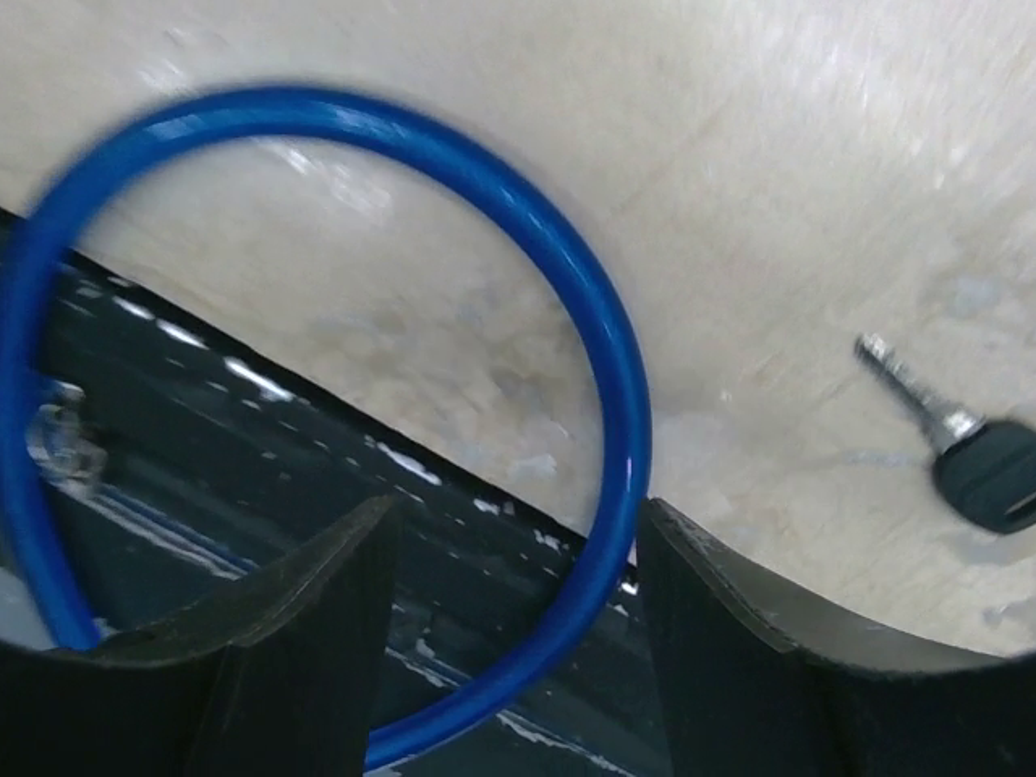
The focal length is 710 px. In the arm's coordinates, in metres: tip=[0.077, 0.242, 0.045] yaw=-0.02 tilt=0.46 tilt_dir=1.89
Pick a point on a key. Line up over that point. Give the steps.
Key: at (999, 470)
Spot straight below the gripper: (541, 443)
Offset right in the image: about 0.111 m
Offset up in the image: about 0.001 m
Image right, in the arm's axes = (cos(yaw), sin(yaw)) = (cos(-0.02), sin(-0.02)) = (1.000, -0.020)
Image up, in the arm's axes = (-sin(yaw), cos(yaw)) = (0.020, 1.000)
Move = offset right * image right + offset up * image up = 0.111 * (1.000, -0.020) + 0.001 * (0.020, 1.000) = (0.111, -0.001) m
Target = tip + move = (0.077, 0.242) + (0.111, -0.001) = (0.188, 0.241) m
Length of the move = sqrt(0.111^2 + (-0.001)^2) = 0.111 m
Lined up to begin with (within 0.02 m)? 0.111 >= 0.02, so no
